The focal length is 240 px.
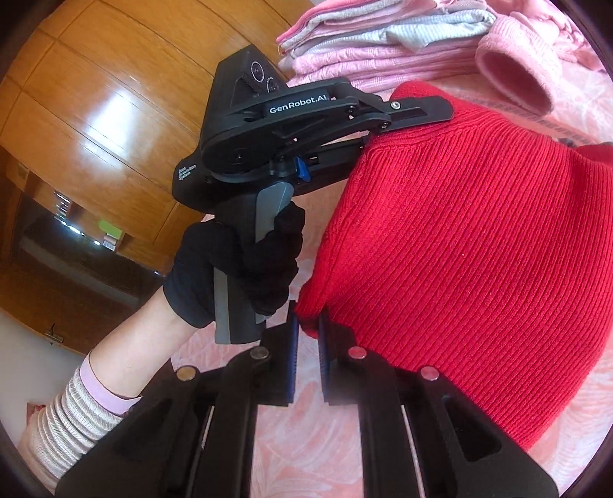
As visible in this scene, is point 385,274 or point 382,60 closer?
point 385,274

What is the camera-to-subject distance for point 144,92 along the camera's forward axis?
90.3cm

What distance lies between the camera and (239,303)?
143mm

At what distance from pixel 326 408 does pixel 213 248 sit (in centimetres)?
16.8

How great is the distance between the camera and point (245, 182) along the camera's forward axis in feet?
0.397

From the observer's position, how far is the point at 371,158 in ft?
0.367

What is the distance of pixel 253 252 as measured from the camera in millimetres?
132

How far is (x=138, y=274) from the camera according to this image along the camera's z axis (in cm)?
227.1

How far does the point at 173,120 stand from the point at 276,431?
158.0 cm

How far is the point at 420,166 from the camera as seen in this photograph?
0.108 meters

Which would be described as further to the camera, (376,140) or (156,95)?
(156,95)

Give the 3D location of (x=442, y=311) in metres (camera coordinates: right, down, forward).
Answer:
(0.066, 0.029, 0.099)

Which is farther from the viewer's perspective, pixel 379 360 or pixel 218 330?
pixel 218 330

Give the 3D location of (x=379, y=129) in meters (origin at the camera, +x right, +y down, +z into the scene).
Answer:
(0.038, -0.065, 0.109)

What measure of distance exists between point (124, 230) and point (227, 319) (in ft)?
5.436

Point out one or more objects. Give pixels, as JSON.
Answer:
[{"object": "pink sleeve", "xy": [513, 69]}, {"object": "red knit", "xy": [460, 249]}]

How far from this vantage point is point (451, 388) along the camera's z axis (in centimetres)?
5.5

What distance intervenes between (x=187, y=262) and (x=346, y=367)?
132 millimetres
